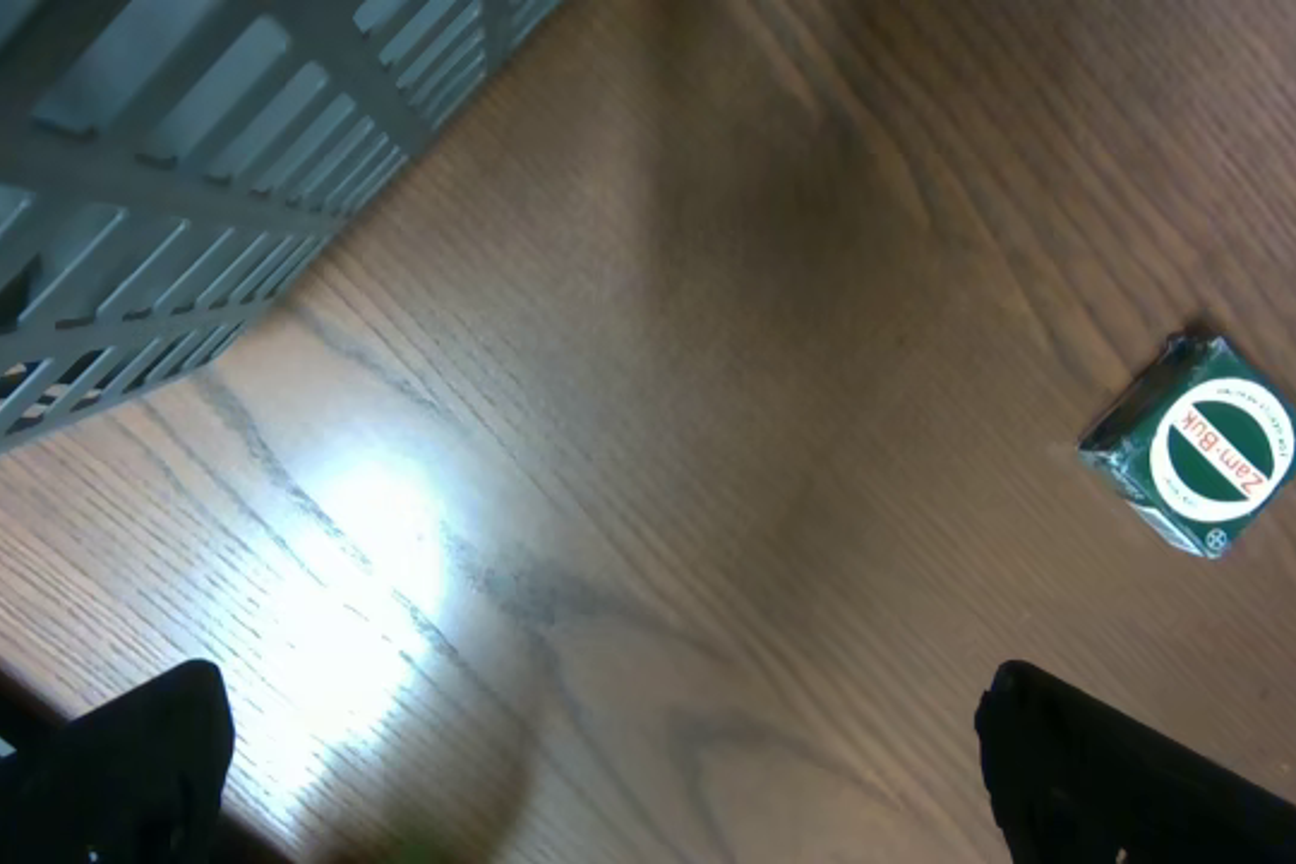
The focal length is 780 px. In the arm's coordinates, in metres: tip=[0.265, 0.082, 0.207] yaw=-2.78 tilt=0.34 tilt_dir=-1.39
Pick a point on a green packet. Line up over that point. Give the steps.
Green packet: pixel (1198, 445)
Going straight down, the gripper lands at: (560, 453)
Gap right in the picture ≈ 0.248 m
Gap up in the picture ≈ 0.008 m
Picture right, in the arm's axes = (cos(yaw), sin(yaw)) = (cos(-2.78), sin(-2.78)) = (-0.935, -0.354)
Picture up, in the arm's axes = (-sin(yaw), cos(yaw)) = (0.354, -0.935)
Move = gap right × picture right + gap up × picture up = 0.248 × (-0.935, -0.354) + 0.008 × (0.354, -0.935) = (-0.229, -0.095) m
Goal = tip + move = (0.265, 0.082) + (-0.229, -0.095) = (0.036, -0.013) m
Length of the move = √((-0.229)² + (-0.095)²) = 0.248 m
Lined up already (within 0.02 m)? 0.248 ≥ 0.02, so no
